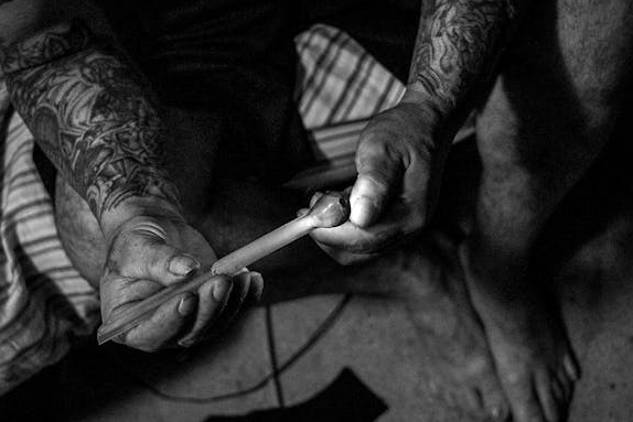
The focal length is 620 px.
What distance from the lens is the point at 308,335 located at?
101cm

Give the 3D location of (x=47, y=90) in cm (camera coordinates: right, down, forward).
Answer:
(-31, -14, 72)

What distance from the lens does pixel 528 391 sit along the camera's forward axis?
2.74 feet

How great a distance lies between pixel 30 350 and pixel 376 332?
0.50m

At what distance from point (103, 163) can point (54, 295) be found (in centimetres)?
28

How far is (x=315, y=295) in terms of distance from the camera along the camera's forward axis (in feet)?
3.32

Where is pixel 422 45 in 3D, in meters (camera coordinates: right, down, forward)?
(0.11, -0.17, 0.64)

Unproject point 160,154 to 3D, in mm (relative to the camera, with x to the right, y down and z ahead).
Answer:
(-167, -60, 667)

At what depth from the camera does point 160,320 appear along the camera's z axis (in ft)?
1.51

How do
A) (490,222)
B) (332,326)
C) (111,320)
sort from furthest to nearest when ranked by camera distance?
(332,326), (490,222), (111,320)

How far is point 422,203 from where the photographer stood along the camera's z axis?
1.72 ft

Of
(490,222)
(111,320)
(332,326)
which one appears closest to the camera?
(111,320)

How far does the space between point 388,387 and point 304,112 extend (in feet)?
1.39

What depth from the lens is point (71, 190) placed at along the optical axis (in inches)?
29.3

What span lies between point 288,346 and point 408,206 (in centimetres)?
55

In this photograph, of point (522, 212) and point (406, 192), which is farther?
point (522, 212)

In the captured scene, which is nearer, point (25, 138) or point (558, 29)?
point (558, 29)

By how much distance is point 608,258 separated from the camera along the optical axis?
933 millimetres

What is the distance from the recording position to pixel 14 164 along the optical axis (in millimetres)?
849

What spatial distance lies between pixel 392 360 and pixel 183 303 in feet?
1.87

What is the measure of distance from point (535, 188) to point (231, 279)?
463 mm

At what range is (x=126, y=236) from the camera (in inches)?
21.0

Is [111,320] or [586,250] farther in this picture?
[586,250]
